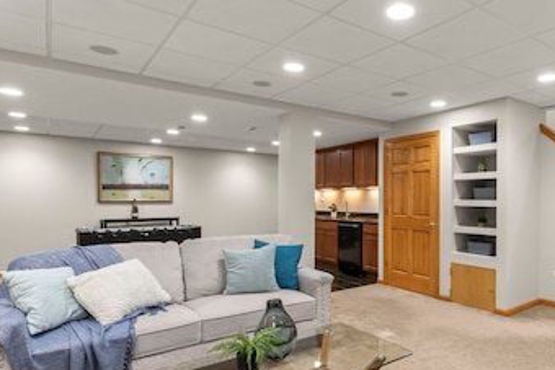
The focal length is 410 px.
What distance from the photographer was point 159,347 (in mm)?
2785

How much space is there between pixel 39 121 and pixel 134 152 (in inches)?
80.5

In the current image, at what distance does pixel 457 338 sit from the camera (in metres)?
3.50

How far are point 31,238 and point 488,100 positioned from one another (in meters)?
7.59

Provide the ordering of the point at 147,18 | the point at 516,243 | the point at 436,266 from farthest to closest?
1. the point at 436,266
2. the point at 516,243
3. the point at 147,18

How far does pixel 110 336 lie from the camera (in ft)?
8.76

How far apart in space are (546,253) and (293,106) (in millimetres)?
3606

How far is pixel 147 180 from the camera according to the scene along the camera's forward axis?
8.70 m

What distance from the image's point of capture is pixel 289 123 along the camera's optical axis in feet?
16.9

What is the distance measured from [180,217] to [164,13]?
6549mm

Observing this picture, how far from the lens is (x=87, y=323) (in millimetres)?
2803

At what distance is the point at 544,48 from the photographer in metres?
2.80

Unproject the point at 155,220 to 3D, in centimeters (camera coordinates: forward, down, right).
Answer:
(868, 74, -224)

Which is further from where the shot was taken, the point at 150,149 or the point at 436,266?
the point at 150,149

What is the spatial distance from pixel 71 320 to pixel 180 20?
6.67 ft

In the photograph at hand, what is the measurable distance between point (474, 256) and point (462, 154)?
132cm

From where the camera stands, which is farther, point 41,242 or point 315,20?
point 41,242

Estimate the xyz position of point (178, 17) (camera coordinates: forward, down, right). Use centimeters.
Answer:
(287, -107, -58)

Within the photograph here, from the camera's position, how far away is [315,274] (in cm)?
361

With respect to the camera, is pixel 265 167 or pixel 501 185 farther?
pixel 265 167

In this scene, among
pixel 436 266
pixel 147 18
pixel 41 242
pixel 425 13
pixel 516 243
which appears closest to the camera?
pixel 425 13

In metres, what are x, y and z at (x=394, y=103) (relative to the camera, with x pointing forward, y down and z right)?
(4.72, -0.97, 1.42)

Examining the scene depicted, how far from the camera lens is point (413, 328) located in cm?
386
